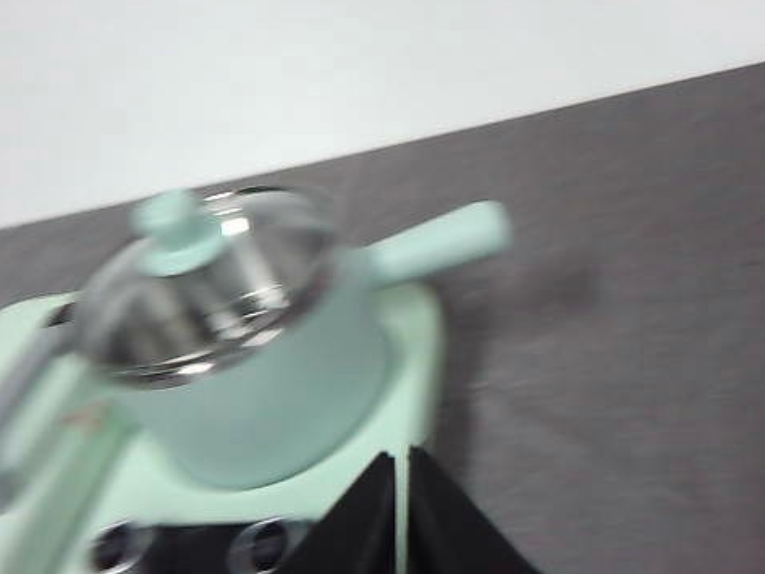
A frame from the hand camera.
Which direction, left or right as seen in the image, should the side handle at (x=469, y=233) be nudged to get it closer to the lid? left
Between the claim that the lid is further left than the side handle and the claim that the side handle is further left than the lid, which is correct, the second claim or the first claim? the first claim
